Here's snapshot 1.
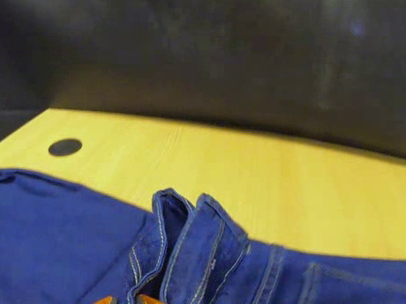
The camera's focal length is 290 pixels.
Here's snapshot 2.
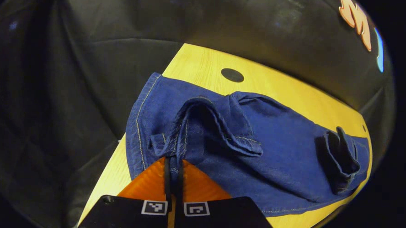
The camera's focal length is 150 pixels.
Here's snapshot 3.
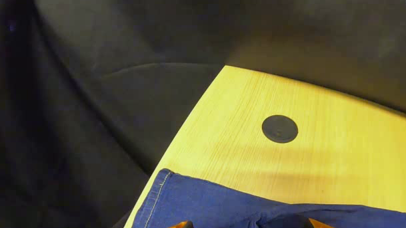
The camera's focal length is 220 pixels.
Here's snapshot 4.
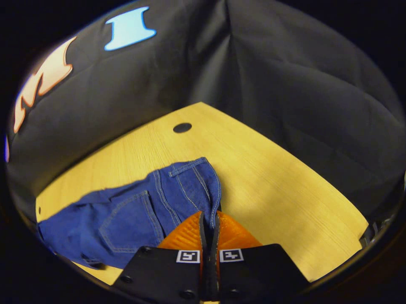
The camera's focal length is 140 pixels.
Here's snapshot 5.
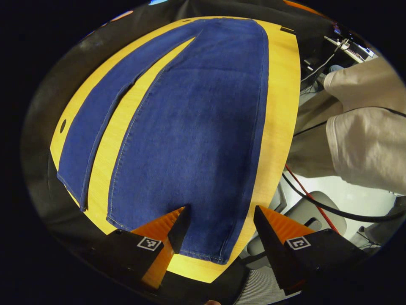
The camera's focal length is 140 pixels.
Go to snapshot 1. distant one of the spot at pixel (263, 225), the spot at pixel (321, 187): The spot at pixel (321, 187).
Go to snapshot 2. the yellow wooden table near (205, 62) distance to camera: 30.3 cm.
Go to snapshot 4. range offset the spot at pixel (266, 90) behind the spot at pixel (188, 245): 41.9 cm.
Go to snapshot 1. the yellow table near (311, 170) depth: 40.5 cm.
